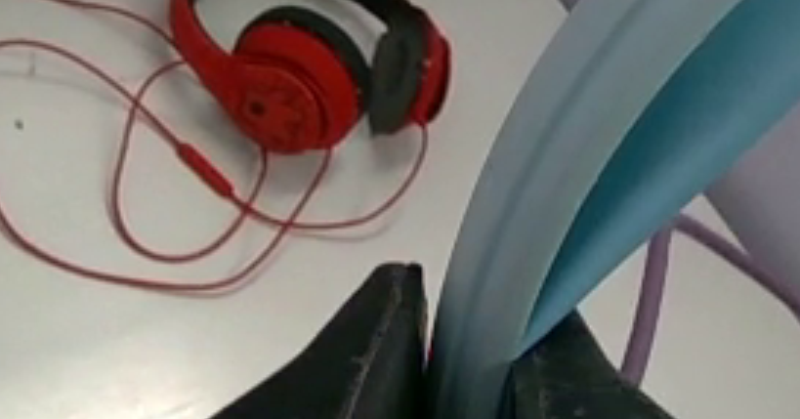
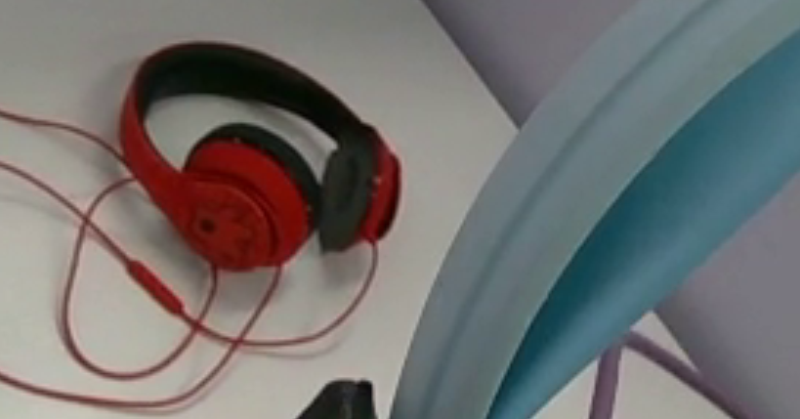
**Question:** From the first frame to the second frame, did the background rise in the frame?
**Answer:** No

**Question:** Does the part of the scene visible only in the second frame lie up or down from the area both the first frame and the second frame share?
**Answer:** Up

